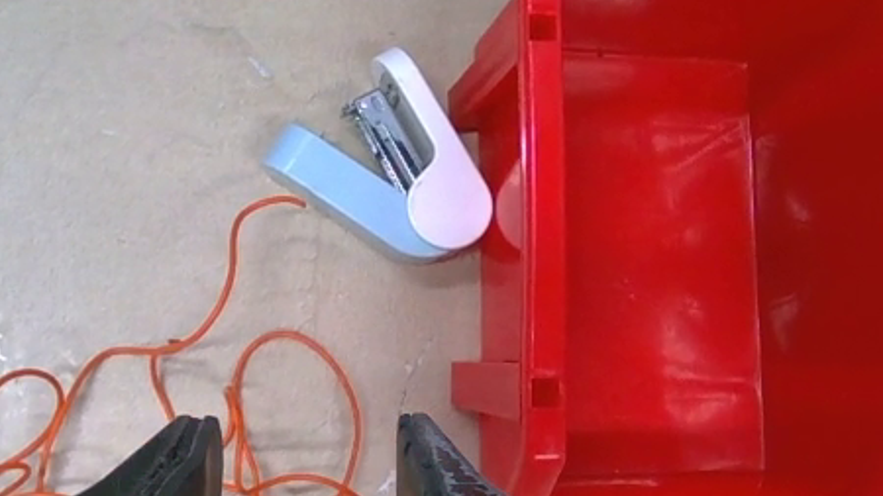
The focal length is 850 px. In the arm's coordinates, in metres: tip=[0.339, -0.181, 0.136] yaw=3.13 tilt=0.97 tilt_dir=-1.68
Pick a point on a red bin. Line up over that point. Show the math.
Red bin: pixel (715, 391)
Going straight down, the gripper lands at: (270, 422)
Error right in the image: about 0.150 m
Error up in the image: about 0.011 m
Image right, in the arm's axes = (cos(yaw), sin(yaw)) = (cos(3.13), sin(3.13)) = (-1.000, 0.012)
Image up, in the arm's axes = (-sin(yaw), cos(yaw)) = (-0.012, -1.000)
Move = error right * image right + error up * image up = 0.150 * (-1.000, 0.012) + 0.011 * (-0.012, -1.000) = (-0.150, -0.009) m
Target = tip + move = (0.339, -0.181) + (-0.150, -0.009) = (0.189, -0.190) m
Length of the move = sqrt((-0.150)^2 + (-0.009)^2) = 0.150 m
Lined up already (within 0.02 m)? 0.150 >= 0.02, so no
